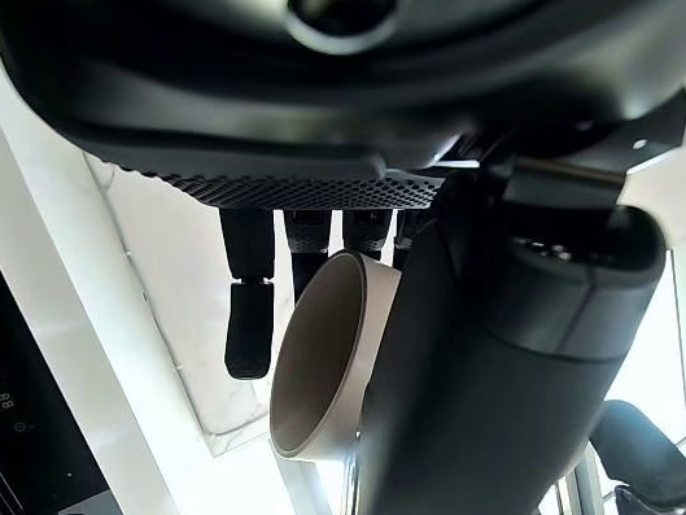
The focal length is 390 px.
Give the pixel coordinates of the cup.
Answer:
(323, 358)

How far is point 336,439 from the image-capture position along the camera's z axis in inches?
4.34

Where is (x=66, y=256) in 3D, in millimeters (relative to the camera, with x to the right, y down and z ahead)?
(-193, -1, 274)

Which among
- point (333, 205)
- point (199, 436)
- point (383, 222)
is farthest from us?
point (199, 436)

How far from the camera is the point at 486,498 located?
68 millimetres

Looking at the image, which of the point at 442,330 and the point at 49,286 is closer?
the point at 442,330

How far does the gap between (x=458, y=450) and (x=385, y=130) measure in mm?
53

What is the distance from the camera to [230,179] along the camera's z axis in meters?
0.082

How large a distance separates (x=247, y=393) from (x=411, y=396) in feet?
1.909

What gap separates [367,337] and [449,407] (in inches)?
2.08

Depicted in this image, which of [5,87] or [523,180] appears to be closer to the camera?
[523,180]

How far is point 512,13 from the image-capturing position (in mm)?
45

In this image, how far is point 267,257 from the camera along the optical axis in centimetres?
15.4

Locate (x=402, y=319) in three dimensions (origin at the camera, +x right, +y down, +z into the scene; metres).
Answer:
(0.011, 0.011, 0.070)

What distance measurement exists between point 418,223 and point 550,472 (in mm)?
91

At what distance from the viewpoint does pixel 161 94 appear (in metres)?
0.051

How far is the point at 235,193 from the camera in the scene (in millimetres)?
97

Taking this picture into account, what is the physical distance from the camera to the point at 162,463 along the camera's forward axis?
298 mm
